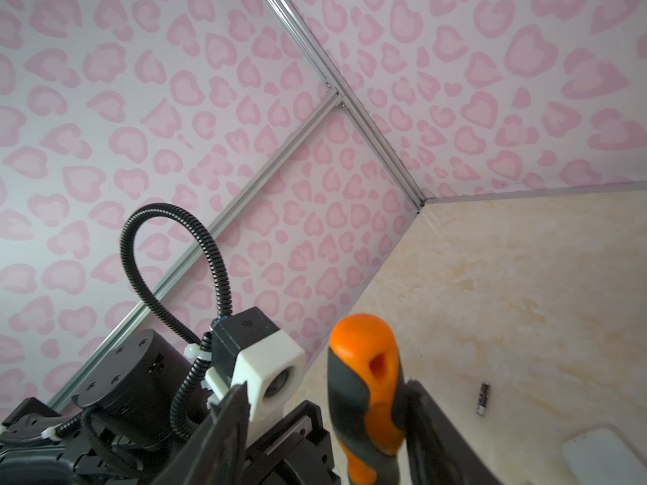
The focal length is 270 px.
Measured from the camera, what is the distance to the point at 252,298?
0.713 meters

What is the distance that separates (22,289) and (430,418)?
0.777 metres

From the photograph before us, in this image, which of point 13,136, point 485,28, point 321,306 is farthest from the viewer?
point 321,306

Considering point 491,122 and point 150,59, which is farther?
point 150,59

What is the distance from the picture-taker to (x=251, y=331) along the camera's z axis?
5.73 inches

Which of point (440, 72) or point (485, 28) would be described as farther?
point (440, 72)

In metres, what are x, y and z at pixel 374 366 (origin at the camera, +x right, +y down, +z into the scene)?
(0.014, 0.033, 0.078)

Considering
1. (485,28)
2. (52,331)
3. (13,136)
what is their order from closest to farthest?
(485,28)
(13,136)
(52,331)

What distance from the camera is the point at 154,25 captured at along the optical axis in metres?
0.583

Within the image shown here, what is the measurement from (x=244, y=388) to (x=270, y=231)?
641mm

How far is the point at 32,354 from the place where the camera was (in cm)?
54.4

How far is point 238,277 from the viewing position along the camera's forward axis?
0.695 meters

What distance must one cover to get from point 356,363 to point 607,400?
0.402 metres

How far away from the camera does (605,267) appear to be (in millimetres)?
386

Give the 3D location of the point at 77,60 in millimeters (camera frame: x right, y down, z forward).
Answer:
(-491, -340, 537)

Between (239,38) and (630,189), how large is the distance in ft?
2.674

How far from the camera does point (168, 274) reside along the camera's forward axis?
1.958 feet

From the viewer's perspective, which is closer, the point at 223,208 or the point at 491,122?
the point at 491,122

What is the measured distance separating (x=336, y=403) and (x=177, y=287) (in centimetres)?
66.4

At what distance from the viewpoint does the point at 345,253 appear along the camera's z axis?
81.1cm

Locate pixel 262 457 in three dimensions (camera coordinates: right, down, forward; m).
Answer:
(-0.037, 0.120, 0.161)

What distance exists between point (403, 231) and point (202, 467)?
87.0 cm

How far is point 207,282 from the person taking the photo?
667 mm
